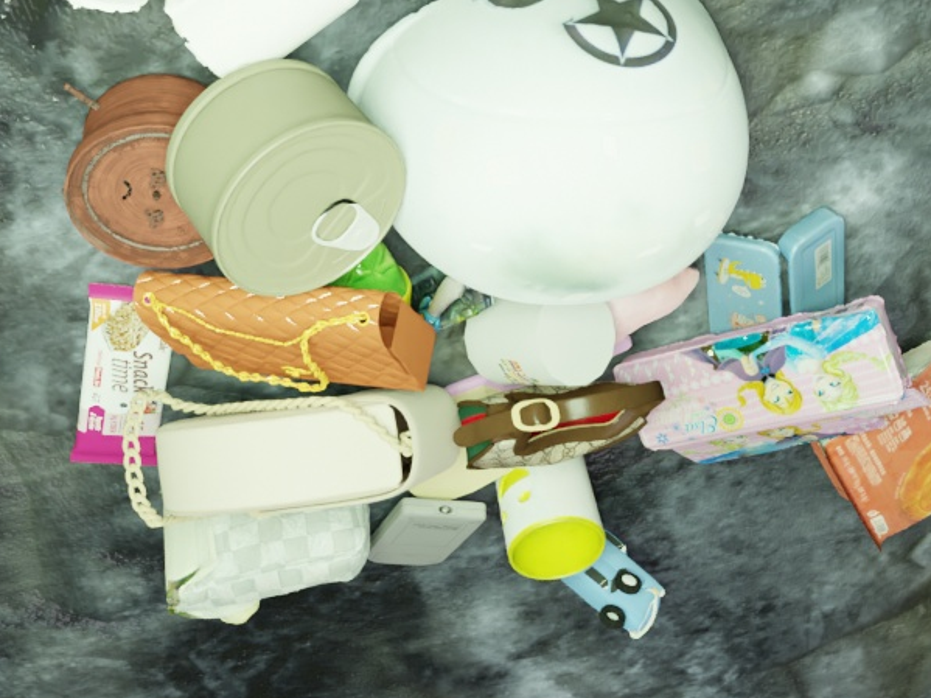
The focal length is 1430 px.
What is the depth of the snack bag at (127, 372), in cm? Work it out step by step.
Edge pixels: (132, 286), (113, 464)
True size ≈ 13.8 cm
Size in pixels = sqrt((132 - 113)^2 + (464 - 286)^2) = 179 px
Distance from the camera = focal length * true size / size in pixels = 1430 * 13.8 / 179 = 110.2 cm
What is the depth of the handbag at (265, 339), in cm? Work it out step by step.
Edge pixels: (141, 320), (434, 344)
True size ≈ 19.6 cm
Size in pixels = sqrt((434 - 141)^2 + (344 - 320)^2) = 294 px
Distance from the camera = focal length * true size / size in pixels = 1430 * 19.6 / 294 = 95.3 cm
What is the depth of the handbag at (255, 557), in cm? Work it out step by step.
Edge pixels: (164, 573), (368, 557)
True size ≈ 17.1 cm
Size in pixels = sqrt((368 - 164)^2 + (573 - 557)^2) = 205 px
Distance from the camera = focal length * true size / size in pixels = 1430 * 17.1 / 205 = 119.3 cm
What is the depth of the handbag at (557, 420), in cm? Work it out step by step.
Edge pixels: (453, 435), (646, 416)
True size ≈ 14.6 cm
Size in pixels = sqrt((646 - 453)^2 + (435 - 416)^2) = 194 px
Distance from the camera = focal length * true size / size in pixels = 1430 * 14.6 / 194 = 107.6 cm
